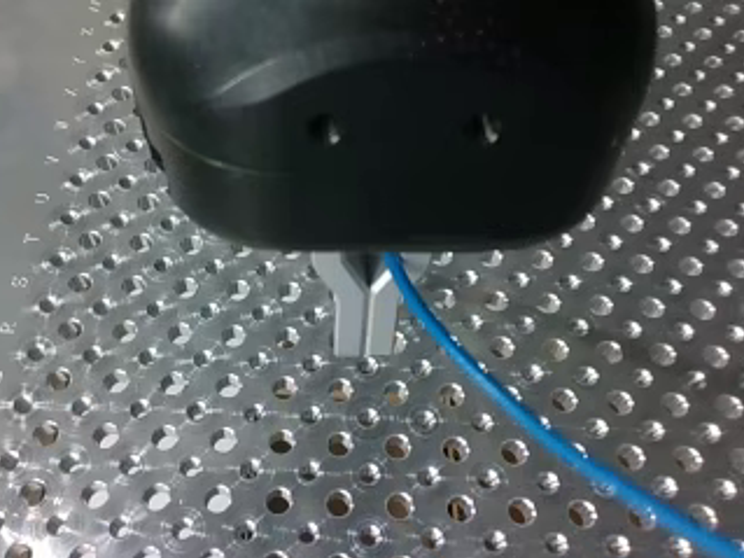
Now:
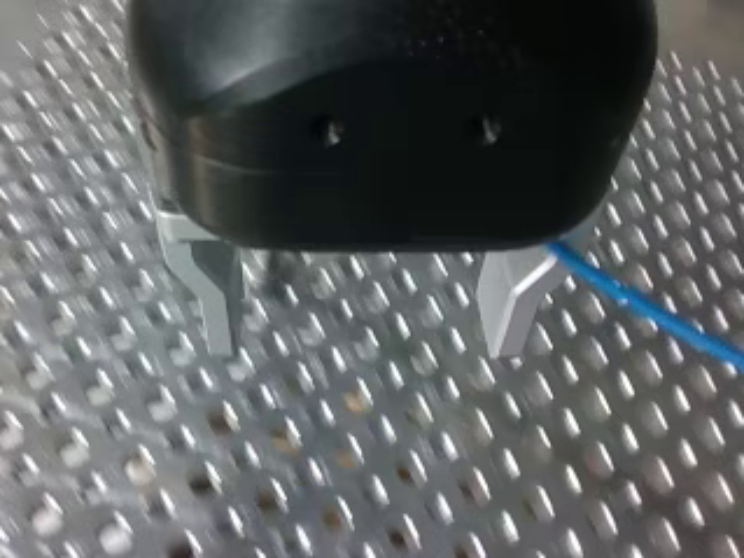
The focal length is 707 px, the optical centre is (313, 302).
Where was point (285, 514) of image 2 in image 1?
[357, 460]
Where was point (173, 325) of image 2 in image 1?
[224, 314]
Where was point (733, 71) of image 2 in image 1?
out of view
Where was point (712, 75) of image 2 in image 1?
out of view
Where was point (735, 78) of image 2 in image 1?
out of view
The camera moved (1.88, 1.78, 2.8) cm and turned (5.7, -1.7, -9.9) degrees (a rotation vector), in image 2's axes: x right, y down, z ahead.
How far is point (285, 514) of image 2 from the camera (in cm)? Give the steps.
Match in image 1: (357, 460)
Lens distortion: small
With the camera's turn undone = (357, 460) rotated by (-5.7, 1.7, 9.9) degrees = (345, 543)
Parallax in x = 345 − 285 = 60 px
Pixels from centre = 345 − 313 = 32 px
Depth = (focal length × move right − pixels from centre × move ahead) ÷ parallax = (707 × 1.88 − 32 × 2.8) ÷ 60 = (1329.16 − 89.6) ÷ 60 = 1239.56 ÷ 60 = 20.7 cm
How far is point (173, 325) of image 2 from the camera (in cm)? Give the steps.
Match in image 1: (224, 314)
Lens distortion: small
With the camera's turn undone = (224, 314) rotated by (-5.7, 1.7, 9.9) degrees = (238, 370)
Parallax in x = 238 − 173 = 65 px
Pixels from centre = 238 − 313 = -75 px
Depth = (focal length × move right − pixels from centre × move ahead) ÷ parallax = (707 × 1.88 − (-75) × 2.8) ÷ 65 = (1329.16 − (-210)) ÷ 65 = 1539.16 ÷ 65 = 23.7 cm
